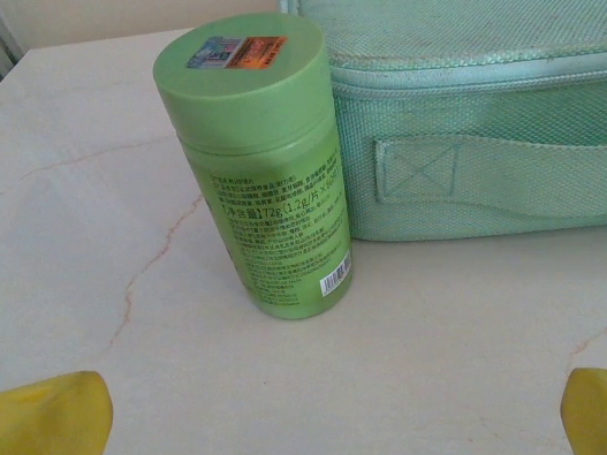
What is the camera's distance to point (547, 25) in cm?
15.0

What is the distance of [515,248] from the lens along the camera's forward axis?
194 mm

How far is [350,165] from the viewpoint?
0.570ft

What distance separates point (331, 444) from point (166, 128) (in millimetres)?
225

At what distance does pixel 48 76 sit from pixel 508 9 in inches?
14.29

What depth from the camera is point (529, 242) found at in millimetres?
194

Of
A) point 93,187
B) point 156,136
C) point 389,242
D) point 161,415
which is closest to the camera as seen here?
point 161,415

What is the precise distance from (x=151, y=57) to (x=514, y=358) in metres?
0.351

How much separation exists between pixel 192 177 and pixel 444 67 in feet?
0.539

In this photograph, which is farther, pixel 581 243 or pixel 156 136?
pixel 156 136

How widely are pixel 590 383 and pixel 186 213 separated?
20.2 centimetres

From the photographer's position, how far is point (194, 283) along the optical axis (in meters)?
0.210

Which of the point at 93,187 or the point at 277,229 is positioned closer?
the point at 277,229

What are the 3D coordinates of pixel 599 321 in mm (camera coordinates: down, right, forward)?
(36, 113, 166)

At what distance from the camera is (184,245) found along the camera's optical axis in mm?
227

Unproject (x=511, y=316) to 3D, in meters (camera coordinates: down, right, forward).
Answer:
(0.035, 0.082, 0.174)

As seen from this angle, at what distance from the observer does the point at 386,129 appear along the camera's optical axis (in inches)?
6.26

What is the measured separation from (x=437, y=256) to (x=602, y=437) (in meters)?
0.123

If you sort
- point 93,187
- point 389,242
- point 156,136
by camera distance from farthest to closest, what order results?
point 156,136
point 93,187
point 389,242

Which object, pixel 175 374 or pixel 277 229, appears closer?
pixel 277 229

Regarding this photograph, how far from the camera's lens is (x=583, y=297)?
17.4cm

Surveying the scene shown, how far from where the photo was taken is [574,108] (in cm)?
14.2

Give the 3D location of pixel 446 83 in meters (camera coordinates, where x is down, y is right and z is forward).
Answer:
(-0.046, 0.046, 0.142)
